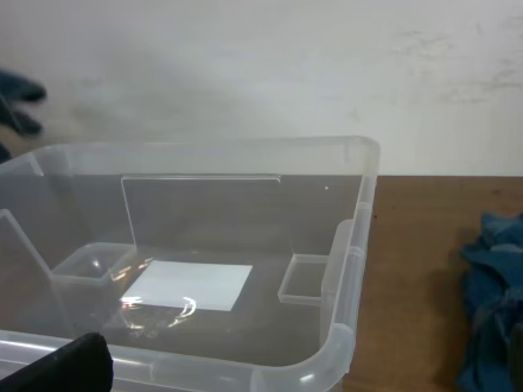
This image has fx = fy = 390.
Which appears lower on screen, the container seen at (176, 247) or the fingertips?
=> In the frame, the fingertips appear lower than the container seen at (176, 247).
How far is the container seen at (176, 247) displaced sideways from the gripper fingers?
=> To line the gripper up with the container, it needs to move 0.146 m to the left.
